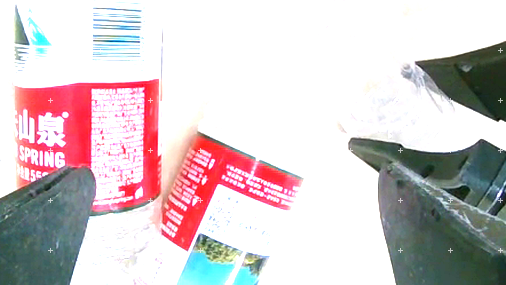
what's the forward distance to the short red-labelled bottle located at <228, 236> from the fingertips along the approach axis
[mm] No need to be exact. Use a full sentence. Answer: Along where the gripper points, the separation between its tips and the short red-labelled bottle located at <228, 236> is 23mm.
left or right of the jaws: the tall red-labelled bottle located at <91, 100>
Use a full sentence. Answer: Horizontally, the tall red-labelled bottle located at <91, 100> is offset from the gripper to the left.
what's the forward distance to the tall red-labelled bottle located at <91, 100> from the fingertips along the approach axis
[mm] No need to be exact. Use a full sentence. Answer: Along the gripper's pointing direction, the tall red-labelled bottle located at <91, 100> lies ahead of the fingertips by 43mm.
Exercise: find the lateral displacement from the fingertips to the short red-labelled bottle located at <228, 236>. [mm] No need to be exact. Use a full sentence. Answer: The lateral shift required before the jaws line up with the short red-labelled bottle located at <228, 236> is 6mm left.
